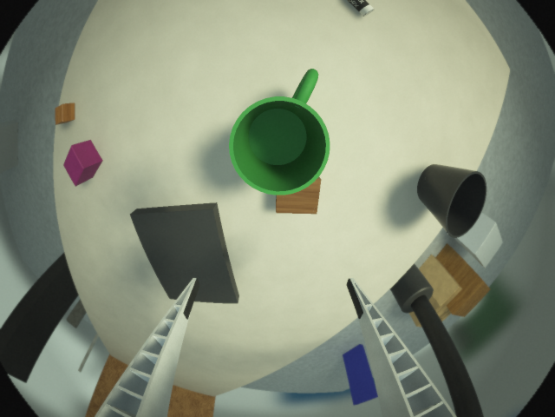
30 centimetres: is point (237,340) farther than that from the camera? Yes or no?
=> yes
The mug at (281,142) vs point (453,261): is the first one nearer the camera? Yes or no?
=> yes
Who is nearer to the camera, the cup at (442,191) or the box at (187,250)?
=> the cup
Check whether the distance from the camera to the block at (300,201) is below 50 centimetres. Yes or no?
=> yes
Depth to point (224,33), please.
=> 15.4 centimetres
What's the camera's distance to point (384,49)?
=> 15.9 centimetres
